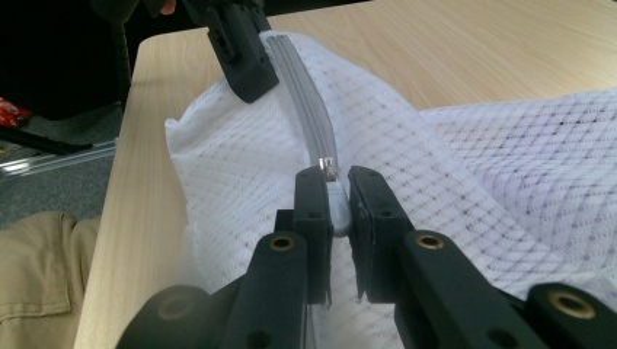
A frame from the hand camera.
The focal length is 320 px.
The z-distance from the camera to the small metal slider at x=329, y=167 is 0.11 m.
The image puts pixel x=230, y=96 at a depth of 0.17 m.
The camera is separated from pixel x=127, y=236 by 0.20 m.
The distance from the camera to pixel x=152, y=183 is 0.23 m.
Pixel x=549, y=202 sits 0.16 m from the camera.
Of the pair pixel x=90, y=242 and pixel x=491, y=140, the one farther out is pixel x=90, y=242.
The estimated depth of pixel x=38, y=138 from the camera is 1.19 m.
